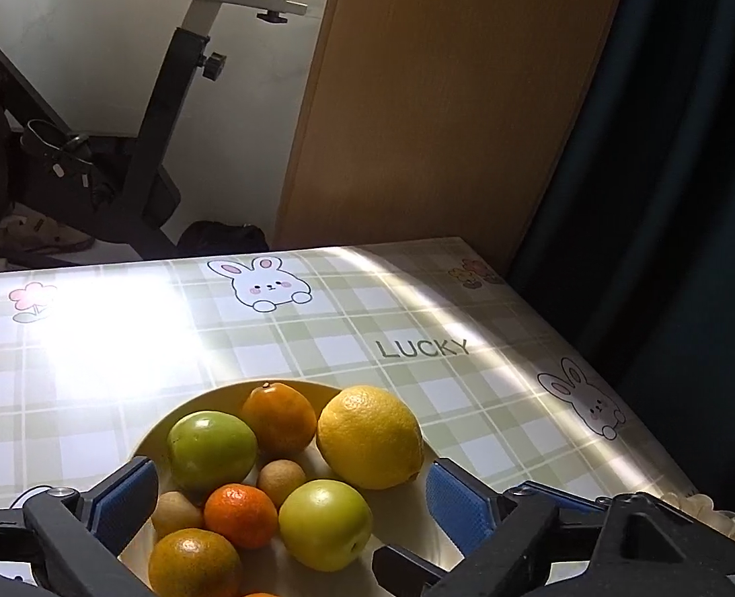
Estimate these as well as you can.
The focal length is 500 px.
1. Is it the case that the wooden panel near column 448, row 74 is closer to the camera than the beige plate near column 404, row 522? (Y/N)
N
2. Is the exercise bike near column 27, row 97 out past 70 inches from the camera? (Y/N)
N
3. camera to the surface at column 155, row 137 distance pls
Report lengths in inches.
around 33.2 inches
4. how much behind the big lemon near column 369, row 438 is the surface at column 415, row 35
Report lengths in inches.
around 9.1 inches
